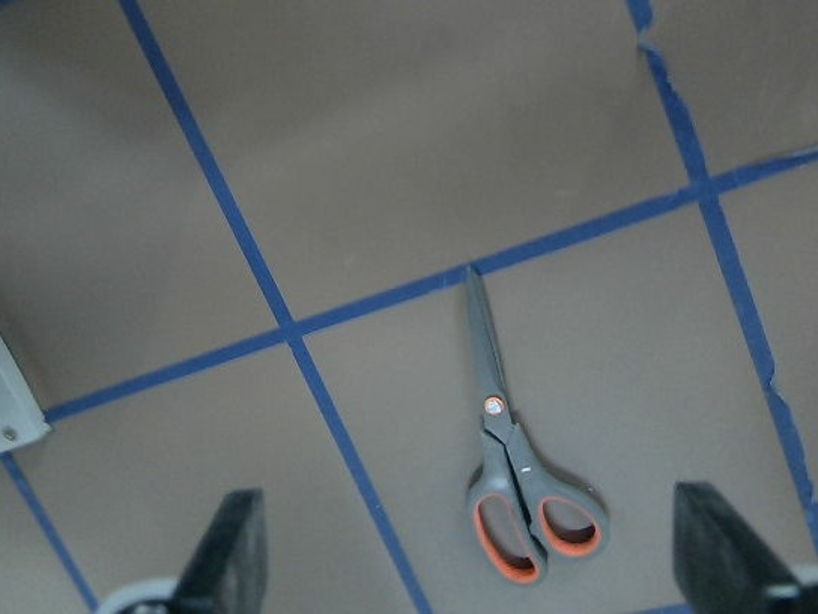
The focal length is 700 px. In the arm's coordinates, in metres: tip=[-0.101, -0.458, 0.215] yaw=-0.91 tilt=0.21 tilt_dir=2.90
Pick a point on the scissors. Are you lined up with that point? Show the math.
Scissors: pixel (518, 470)
Spot straight below the gripper: (508, 266)
Error right in the image ≈ 0.007 m
Error up in the image ≈ -0.118 m
Image right, in the arm's axes = (cos(yaw), sin(yaw)) = (cos(-0.91), sin(-0.91)) = (0.614, -0.790)
Image up, in the arm's axes = (-sin(yaw), cos(yaw)) = (0.790, 0.614)
Move = error right · image right + error up · image up = 0.007 · (0.614, -0.790) + (-0.118) · (0.790, 0.614) = (-0.089, -0.078) m
Goal = tip + move = (-0.101, -0.458) + (-0.089, -0.078) = (-0.190, -0.536) m
Length of the move = √((-0.089)² + (-0.078)²) = 0.118 m
Lined up (within 0.02 m)? 0.118 ≥ 0.02, so no
